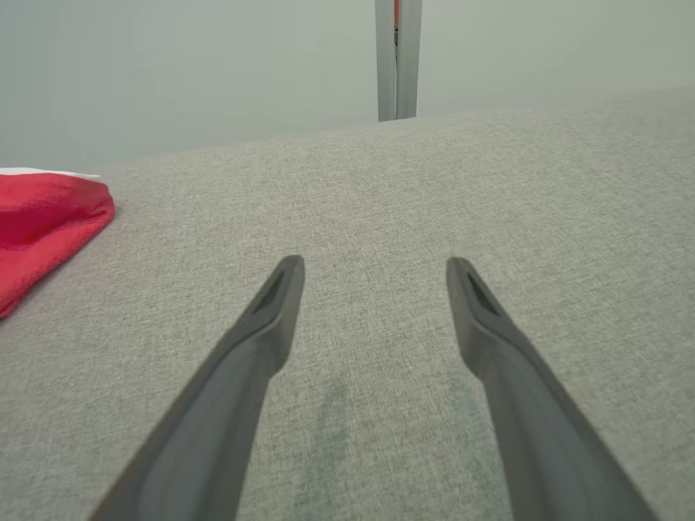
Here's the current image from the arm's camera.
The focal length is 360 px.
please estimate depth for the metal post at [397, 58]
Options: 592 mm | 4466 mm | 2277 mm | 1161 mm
592 mm
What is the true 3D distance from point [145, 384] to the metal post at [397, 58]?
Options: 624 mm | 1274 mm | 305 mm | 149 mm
624 mm
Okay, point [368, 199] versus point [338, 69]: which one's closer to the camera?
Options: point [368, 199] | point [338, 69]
point [368, 199]
